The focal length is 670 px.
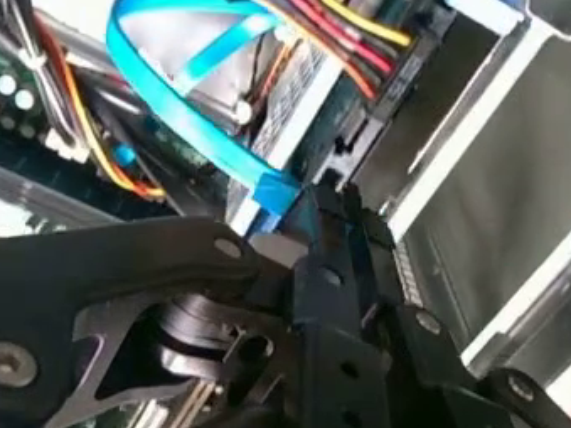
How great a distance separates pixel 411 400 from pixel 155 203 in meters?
0.242

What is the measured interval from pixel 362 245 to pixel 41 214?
0.784 ft

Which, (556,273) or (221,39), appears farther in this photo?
(221,39)

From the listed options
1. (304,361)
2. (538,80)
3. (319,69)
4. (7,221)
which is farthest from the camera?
(7,221)

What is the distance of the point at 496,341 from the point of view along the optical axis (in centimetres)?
19.6

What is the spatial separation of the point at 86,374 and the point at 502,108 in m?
0.253

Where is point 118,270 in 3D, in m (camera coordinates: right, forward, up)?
(-0.023, 0.093, -0.008)

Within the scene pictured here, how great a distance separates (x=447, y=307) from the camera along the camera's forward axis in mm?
267

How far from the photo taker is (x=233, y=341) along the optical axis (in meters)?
0.107

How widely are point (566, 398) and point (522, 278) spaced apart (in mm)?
252

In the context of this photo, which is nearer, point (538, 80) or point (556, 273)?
point (556, 273)

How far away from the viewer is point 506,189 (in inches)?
10.57

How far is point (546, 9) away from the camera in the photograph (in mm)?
165

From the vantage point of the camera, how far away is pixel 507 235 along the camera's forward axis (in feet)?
0.832

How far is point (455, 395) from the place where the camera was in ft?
0.316

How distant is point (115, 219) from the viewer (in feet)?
1.032

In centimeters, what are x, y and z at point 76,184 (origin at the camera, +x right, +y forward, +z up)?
(-9.7, 31.4, 1.3)

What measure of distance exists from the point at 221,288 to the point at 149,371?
0.056 ft

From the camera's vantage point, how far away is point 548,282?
0.187 meters

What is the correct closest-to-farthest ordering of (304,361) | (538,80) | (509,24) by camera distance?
1. (304,361)
2. (509,24)
3. (538,80)

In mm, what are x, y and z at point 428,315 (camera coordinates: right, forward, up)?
(27, 127, -20)

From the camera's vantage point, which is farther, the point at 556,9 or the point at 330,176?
the point at 330,176

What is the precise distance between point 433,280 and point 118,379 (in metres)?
0.207
